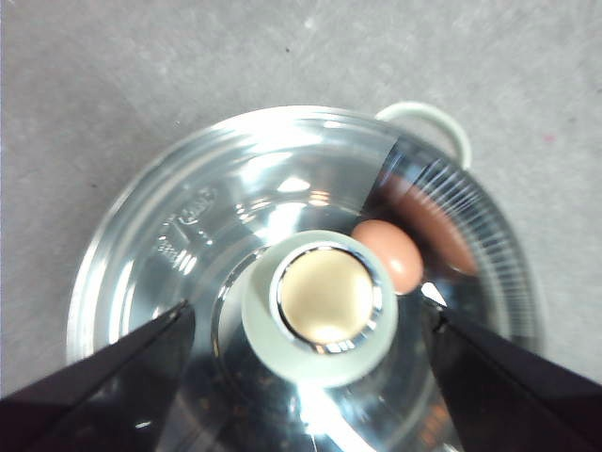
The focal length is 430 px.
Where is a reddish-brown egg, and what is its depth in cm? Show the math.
Location: (390, 252)
Endpoints: (368, 220), (418, 284)
Apparent size = √((418 − 368)² + (284 − 220)²) = 81 px
Real size ≈ 5.7 cm
Distance = focal length × real size ÷ apparent size = 430 × 5.7 ÷ 81 = 30.3 cm
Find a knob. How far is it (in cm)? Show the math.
Location: (324, 305)
Endpoints: (292, 262), (361, 331)
Apparent size = √((361 − 292)² + (331 − 262)²) = 98 px
Real size ≈ 3.9 cm
Distance = focal length × real size ÷ apparent size = 430 × 3.9 ÷ 98 = 17.1 cm
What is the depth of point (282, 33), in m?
0.443
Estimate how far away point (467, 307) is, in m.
0.267
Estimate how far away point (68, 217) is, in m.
0.372
